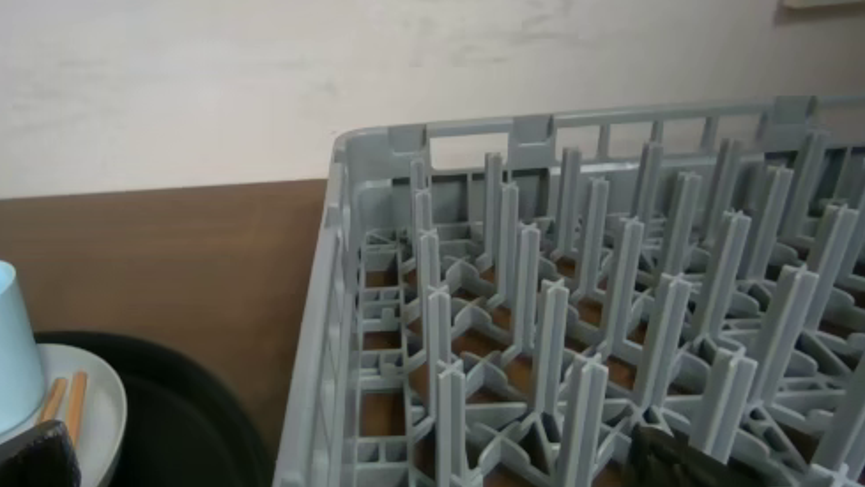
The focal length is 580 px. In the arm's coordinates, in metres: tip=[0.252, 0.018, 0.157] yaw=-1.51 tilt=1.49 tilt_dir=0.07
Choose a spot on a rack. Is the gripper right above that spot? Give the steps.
Rack: pixel (582, 367)
Spot straight below the gripper: below the picture
Gap right in the picture ≈ 0.079 m
Gap up in the picture ≈ 0.094 m
Picture right, in the arm's axes = (cos(yaw), sin(yaw)) = (cos(-1.51), sin(-1.51)) = (0.061, -0.998)
Picture up, in the arm's axes = (-sin(yaw), cos(yaw)) = (0.998, 0.061)
Move = gap right × picture right + gap up × picture up = 0.079 × (0.061, -0.998) + 0.094 × (0.998, 0.061) = (0.099, -0.073) m
Goal = tip + move = (0.252, 0.018) + (0.099, -0.073) = (0.351, -0.055) m
Distance to move = √(0.099² + (-0.073)²) = 0.123 m
Lined up (within 0.02 m)? 0.123 ≥ 0.02, so no
